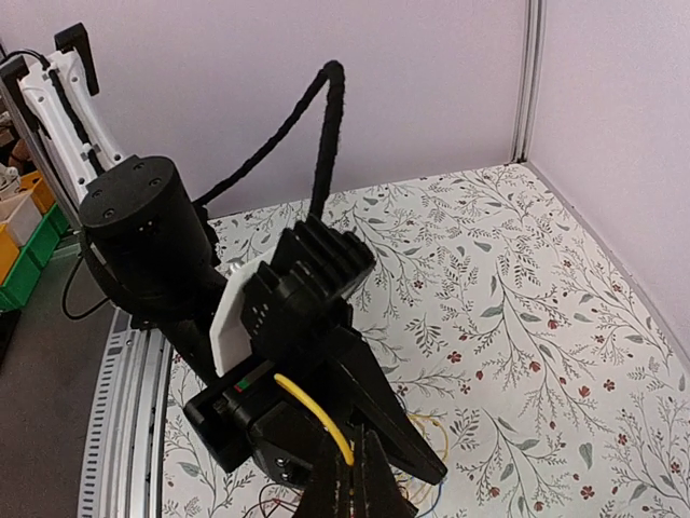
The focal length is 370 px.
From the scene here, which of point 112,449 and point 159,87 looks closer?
point 112,449

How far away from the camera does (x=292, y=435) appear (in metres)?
0.135

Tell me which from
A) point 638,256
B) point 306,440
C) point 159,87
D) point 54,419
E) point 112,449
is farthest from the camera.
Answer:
point 159,87

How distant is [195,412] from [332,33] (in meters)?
0.619

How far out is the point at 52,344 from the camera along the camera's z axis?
503mm

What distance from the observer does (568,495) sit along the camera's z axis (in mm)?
284

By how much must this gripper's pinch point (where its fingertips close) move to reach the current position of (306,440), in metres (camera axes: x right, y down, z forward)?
(-0.017, 0.022, 0.041)

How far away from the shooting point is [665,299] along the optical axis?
41.4 centimetres

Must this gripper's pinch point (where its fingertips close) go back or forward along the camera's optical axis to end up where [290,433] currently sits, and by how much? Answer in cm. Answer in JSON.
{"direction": "forward", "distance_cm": 4.1}

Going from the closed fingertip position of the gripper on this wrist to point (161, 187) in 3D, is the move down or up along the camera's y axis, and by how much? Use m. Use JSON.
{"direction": "up", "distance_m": 0.083}

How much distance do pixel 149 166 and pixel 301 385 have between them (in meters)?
0.129

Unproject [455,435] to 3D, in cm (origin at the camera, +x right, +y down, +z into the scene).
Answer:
(12.0, 19.7, 36.1)

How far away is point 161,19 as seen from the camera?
18.92 inches

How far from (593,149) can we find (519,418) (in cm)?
47.2

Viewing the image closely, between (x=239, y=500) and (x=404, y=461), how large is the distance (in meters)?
0.286

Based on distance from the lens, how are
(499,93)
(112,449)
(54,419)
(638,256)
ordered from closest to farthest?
(112,449), (54,419), (638,256), (499,93)

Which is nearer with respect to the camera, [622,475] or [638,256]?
[622,475]

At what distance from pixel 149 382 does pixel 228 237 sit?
11.86 inches

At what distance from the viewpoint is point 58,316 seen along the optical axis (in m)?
0.551

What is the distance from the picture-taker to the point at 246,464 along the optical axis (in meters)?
0.360

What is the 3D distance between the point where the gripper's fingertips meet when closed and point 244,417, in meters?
0.062

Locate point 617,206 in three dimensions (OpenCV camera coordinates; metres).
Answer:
(0.455, -0.084, 0.499)

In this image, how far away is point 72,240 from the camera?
726mm

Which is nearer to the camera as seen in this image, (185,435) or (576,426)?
(576,426)

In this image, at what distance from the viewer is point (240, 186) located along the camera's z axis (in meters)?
0.738

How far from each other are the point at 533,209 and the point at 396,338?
36.7 cm

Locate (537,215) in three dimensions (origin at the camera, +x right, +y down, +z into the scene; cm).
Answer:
(34.5, -7.4, 60.1)
